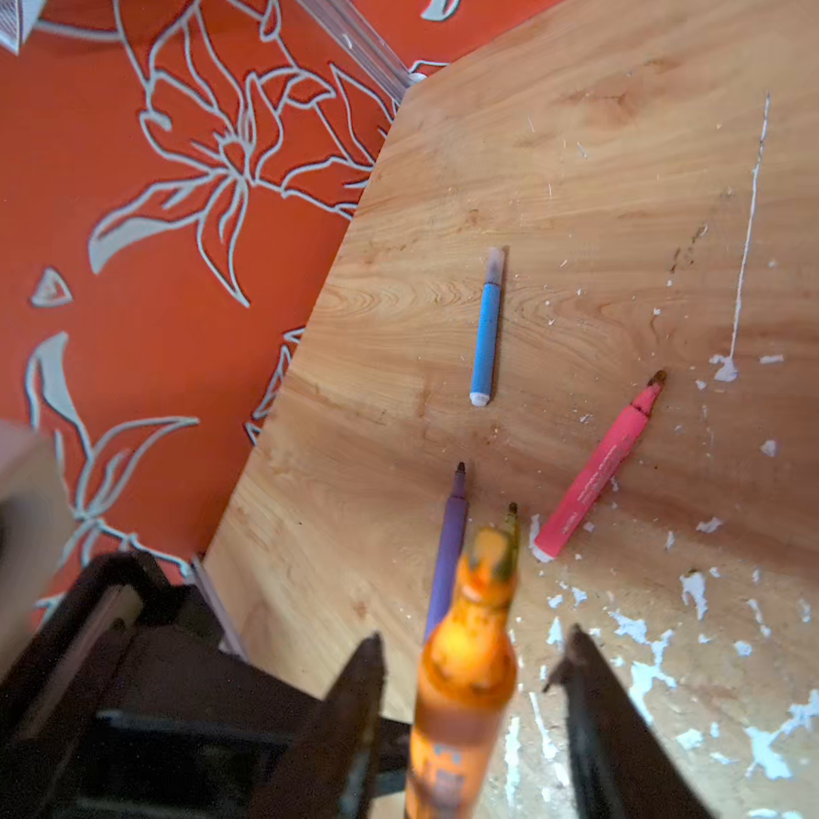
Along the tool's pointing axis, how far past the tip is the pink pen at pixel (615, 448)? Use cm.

To be level with the pink pen at pixel (615, 448), the gripper must still advance 15.5 cm.

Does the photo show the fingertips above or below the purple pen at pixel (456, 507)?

The fingertips appear below the purple pen at pixel (456, 507) in the photo.

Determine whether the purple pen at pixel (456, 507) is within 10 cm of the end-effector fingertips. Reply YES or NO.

NO

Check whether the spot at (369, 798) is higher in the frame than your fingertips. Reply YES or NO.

NO.

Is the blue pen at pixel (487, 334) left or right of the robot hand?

The blue pen at pixel (487, 334) is positioned to the gripper's right.

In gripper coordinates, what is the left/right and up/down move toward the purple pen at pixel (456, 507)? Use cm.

To center the purple pen at pixel (456, 507) on the tool axis, the gripper moves 1.0 cm left and 12.5 cm down.

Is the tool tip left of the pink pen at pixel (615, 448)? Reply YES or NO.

YES

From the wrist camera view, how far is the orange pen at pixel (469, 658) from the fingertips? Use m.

The distance separating the orange pen at pixel (469, 658) from the fingertips is 0.035 m.

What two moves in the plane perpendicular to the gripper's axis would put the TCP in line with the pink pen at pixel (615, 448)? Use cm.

The in-plane displacement from the gripper axis to the pink pen at pixel (615, 448) amounts to 8.1 cm right and 5.3 cm down.

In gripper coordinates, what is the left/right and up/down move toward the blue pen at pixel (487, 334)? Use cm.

To line the gripper up with the blue pen at pixel (487, 334) in its own frame, it should move 1.4 cm right and 3.6 cm down.

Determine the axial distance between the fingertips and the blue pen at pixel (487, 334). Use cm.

Measured along the approach axis, the fingertips are short of the blue pen at pixel (487, 334) by 28.6 cm.

